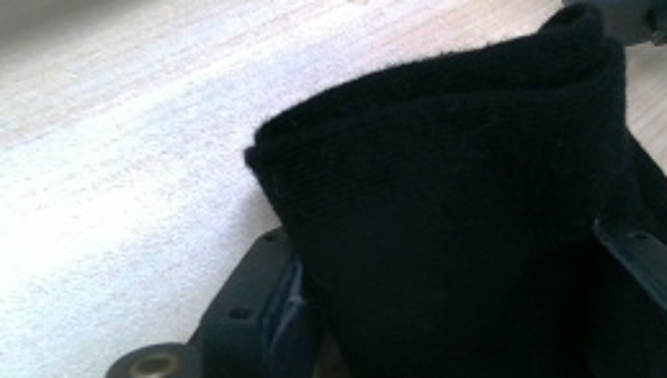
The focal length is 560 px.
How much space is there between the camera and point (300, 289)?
0.081 m

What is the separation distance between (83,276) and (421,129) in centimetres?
6.7

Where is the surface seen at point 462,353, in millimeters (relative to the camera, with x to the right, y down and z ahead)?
(19, 25, 80)

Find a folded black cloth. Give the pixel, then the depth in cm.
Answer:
(469, 255), 7.5 cm

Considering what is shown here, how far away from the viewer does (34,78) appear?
0.108 metres

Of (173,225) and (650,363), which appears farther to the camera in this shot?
(173,225)

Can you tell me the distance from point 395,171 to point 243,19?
64 mm

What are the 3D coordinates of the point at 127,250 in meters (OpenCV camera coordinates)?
(-0.037, 0.011, 0.104)

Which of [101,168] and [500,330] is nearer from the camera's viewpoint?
[500,330]

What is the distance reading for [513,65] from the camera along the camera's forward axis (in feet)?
0.227

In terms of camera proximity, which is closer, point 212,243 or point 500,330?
point 500,330

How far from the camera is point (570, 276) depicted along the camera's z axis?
0.268 feet

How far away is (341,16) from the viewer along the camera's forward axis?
0.124 meters

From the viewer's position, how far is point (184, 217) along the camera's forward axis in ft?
0.351

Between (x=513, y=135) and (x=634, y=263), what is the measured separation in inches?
1.03

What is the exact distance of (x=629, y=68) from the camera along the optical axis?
138mm

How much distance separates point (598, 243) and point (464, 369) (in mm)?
28

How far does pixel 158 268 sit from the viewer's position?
4.09 inches
